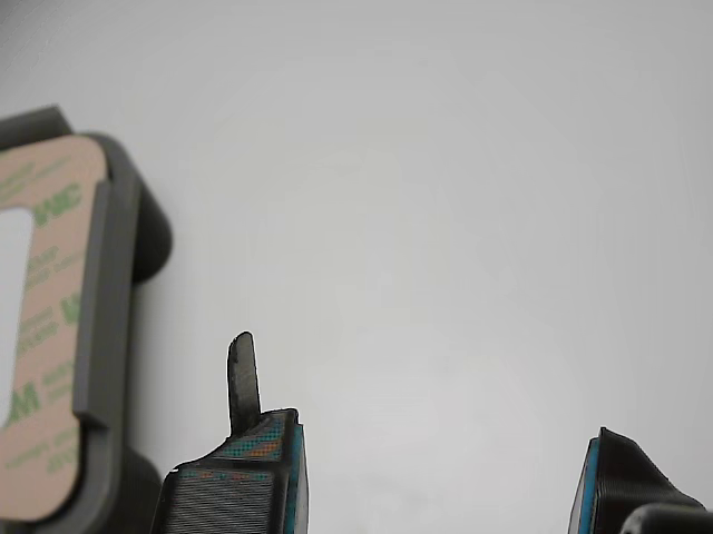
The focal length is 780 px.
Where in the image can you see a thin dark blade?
(242,378)

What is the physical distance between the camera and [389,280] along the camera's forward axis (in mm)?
311

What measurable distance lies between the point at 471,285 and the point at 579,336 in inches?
1.90

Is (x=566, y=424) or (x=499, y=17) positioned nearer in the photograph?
(x=566, y=424)

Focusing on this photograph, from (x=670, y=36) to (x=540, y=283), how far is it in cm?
16.3

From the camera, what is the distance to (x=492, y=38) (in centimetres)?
35.9

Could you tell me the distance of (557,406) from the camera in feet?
0.920

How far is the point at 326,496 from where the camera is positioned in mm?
278

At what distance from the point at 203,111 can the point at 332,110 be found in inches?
2.56

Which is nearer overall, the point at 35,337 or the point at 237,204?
the point at 35,337

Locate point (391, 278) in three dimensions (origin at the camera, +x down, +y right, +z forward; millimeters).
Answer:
(-3, 9, 311)

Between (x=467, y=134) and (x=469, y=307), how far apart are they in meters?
0.084

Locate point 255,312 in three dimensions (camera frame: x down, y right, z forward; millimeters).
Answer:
(11, -46, 313)

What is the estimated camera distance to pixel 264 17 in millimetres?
384

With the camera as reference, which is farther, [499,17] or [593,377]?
[499,17]

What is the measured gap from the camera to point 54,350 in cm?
25.0

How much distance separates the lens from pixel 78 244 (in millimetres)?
268

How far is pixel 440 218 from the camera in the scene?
0.320 m
